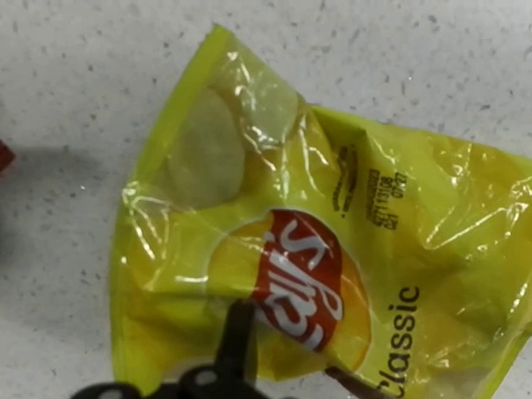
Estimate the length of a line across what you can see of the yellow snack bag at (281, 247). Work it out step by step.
Physical size ≈ 14.7 cm
Edges: (125, 188), (525, 340)
Apparent size = √((525 − 125)² + (340 − 188)²) = 428 px
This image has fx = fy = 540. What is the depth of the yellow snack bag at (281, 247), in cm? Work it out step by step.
Depth = focal length × physical size / apparent size = 540 × 14.7 / 428 = 18.5 cm
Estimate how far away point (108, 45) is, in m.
0.181
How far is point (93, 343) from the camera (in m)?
0.237
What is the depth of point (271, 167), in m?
0.166
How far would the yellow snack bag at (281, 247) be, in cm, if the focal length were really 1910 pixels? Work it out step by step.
Depth = focal length × physical size / apparent size = 1910 × 14.7 / 428 = 65.6 cm
